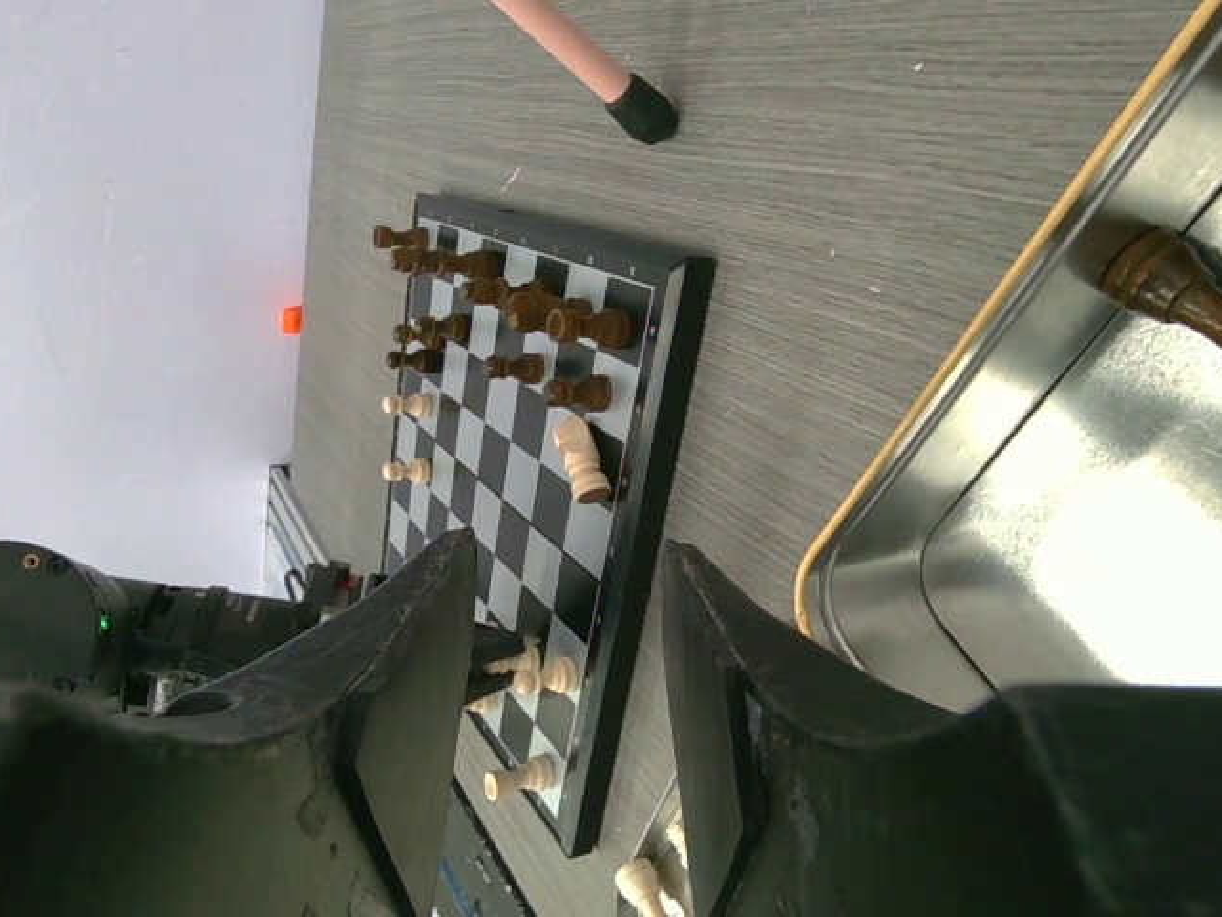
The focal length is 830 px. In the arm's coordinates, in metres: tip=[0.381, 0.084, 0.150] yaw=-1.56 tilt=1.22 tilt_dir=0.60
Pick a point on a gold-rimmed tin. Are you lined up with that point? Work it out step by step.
Gold-rimmed tin: pixel (988, 323)
Going straight down, the gripper lands at: (982, 528)
Gap right in the image: about 0.032 m
Gap up in the image: about 0.046 m
Image right, in the arm's axes = (cos(yaw), sin(yaw)) = (cos(-1.56), sin(-1.56)) = (0.011, -1.000)
Image up, in the arm's axes = (-sin(yaw), cos(yaw)) = (1.000, 0.011)
Move = gap right * image right + gap up * image up = 0.032 * (0.011, -1.000) + 0.046 * (1.000, 0.011) = (0.046, -0.031) m
New position = tip + move = (0.381, 0.084) + (0.046, -0.031) = (0.427, 0.053) m
Distance to move = sqrt(0.046^2 + (-0.031)^2) = 0.055 m
Lined up (within 0.02 m)? 0.055 >= 0.02, so no
